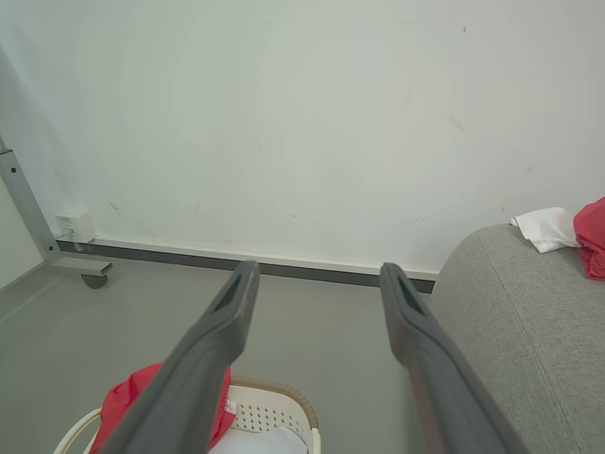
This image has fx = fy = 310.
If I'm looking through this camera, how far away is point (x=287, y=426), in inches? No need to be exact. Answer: 17 inches
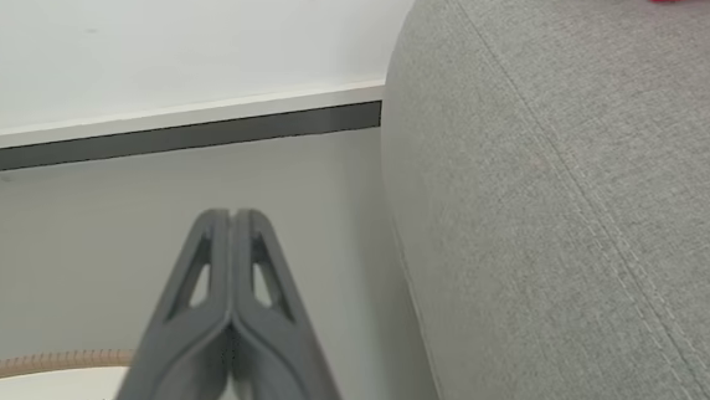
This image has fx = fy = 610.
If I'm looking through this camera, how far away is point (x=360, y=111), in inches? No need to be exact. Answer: 32 inches
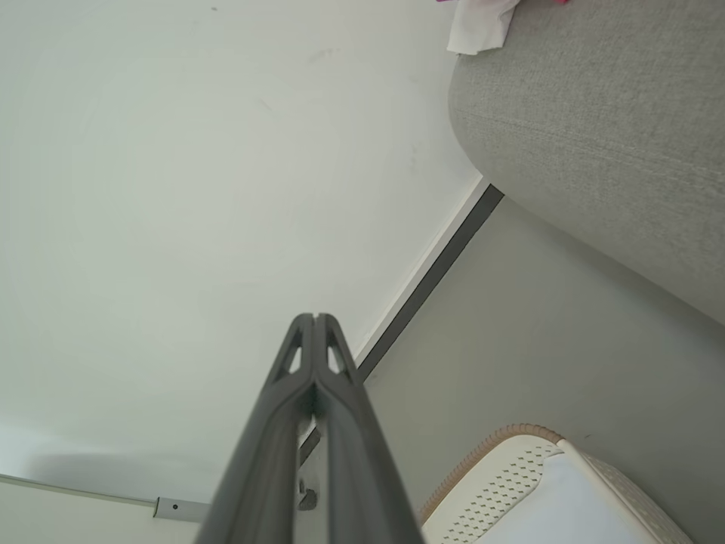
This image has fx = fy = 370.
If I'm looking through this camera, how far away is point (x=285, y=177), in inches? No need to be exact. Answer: 26 inches
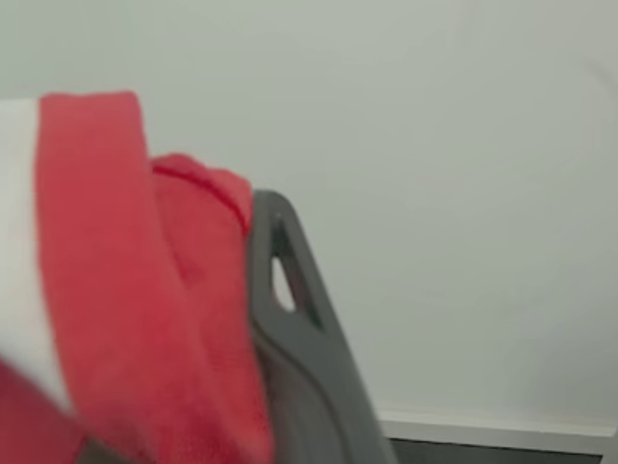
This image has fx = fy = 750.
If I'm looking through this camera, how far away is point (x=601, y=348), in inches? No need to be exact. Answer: 29 inches
